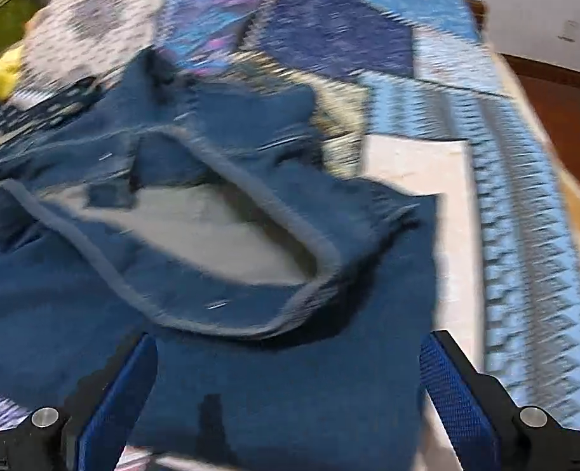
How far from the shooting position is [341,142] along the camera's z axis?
351mm

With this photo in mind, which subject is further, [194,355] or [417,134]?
[417,134]

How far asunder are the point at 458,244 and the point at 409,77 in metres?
0.275

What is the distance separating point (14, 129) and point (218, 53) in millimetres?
298

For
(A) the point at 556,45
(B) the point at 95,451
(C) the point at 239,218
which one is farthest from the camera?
(A) the point at 556,45

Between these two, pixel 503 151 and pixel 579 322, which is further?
pixel 503 151

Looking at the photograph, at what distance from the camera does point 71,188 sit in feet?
0.935

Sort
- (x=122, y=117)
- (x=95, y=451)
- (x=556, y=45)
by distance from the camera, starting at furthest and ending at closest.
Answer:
(x=556, y=45)
(x=122, y=117)
(x=95, y=451)

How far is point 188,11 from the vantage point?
1.715 ft

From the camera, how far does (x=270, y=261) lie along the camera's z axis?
0.218 meters

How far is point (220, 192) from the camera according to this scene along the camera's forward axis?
0.852 feet

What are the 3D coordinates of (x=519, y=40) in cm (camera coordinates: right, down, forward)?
(93.9, -79.8, 125.1)

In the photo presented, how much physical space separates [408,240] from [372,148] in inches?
5.78

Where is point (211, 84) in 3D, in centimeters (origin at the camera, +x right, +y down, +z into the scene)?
(-6.9, -13.4, 32.3)

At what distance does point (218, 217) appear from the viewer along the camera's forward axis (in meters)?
0.247

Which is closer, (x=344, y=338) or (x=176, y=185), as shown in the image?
(x=344, y=338)

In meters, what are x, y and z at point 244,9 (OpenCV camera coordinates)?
(-0.062, -0.309, 0.468)

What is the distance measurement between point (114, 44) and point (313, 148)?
1.477 ft

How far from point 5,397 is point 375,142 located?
360 mm

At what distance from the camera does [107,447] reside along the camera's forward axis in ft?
0.231

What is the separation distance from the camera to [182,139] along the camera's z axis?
11.53 inches

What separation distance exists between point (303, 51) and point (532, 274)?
36.9 centimetres

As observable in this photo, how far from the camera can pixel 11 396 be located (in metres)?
0.187
